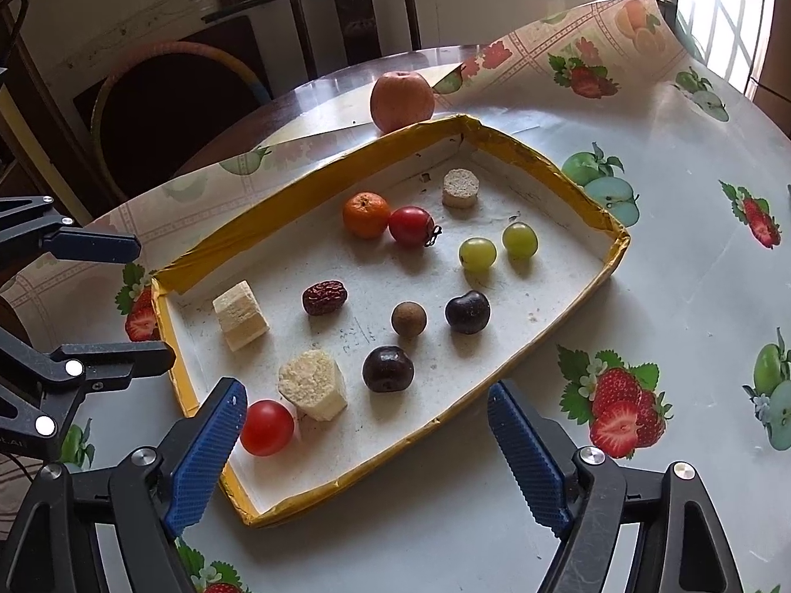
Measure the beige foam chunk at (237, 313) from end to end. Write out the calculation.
True span ≈ 3.5 cm
Edges: (226, 291), (251, 340)
Apparent span = √((251 - 226)² + (340 - 291)²) = 55 px
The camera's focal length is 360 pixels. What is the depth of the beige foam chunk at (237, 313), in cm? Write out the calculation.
Distance = focal length · true span / apparent span = 360 · 3.5 / 55 = 22.9 cm
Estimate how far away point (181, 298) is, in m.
0.256
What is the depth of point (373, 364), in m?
0.194
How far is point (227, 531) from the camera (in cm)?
16.2
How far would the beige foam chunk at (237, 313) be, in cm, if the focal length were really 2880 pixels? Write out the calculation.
Distance = focal length · true span / apparent span = 2880 · 3.5 / 55 = 183.3 cm
